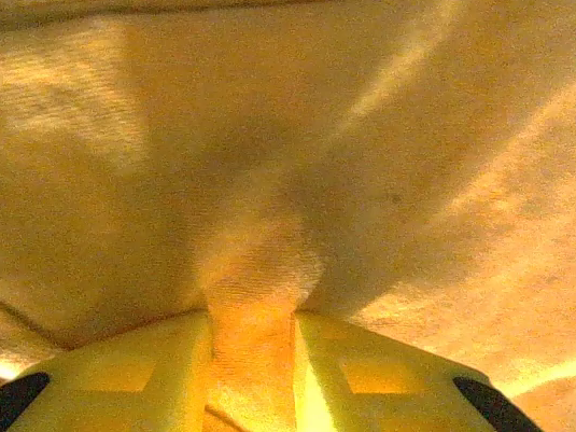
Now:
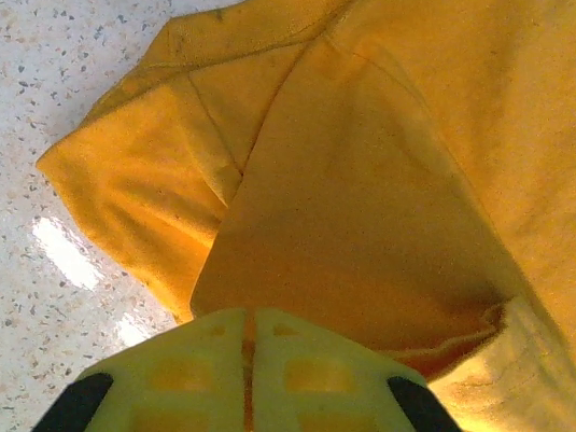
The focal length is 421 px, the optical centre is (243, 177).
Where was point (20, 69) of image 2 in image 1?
out of view
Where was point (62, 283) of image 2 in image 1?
out of view
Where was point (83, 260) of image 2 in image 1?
out of view
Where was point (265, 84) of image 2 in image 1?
out of view
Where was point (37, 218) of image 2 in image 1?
out of view
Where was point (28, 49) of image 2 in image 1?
out of view
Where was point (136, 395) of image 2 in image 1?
on the gripper
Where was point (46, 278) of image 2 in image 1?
out of view
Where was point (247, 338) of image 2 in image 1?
on the gripper
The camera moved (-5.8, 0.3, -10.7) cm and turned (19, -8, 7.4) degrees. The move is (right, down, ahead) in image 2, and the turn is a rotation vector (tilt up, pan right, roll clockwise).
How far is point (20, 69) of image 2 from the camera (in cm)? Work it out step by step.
In image 1: out of view, so can't triangulate
Depth by eye ≈ 16.3 cm
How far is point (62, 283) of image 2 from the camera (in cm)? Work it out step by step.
In image 1: out of view, so can't triangulate
Depth by eye ≈ 17.5 cm
